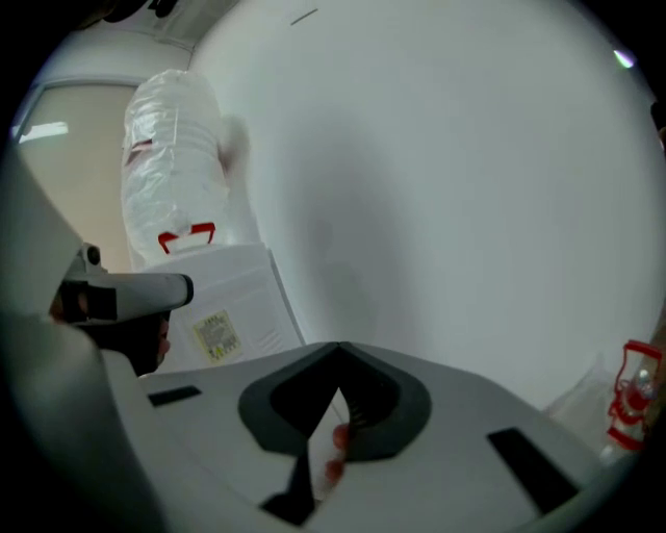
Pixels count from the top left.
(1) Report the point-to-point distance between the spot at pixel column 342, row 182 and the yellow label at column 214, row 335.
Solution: 30.5 cm.
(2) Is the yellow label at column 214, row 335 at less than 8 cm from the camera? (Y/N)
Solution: N.
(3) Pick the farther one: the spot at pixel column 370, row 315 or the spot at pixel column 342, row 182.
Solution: The spot at pixel column 370, row 315.
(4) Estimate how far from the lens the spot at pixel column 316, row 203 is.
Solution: 24.9 cm.
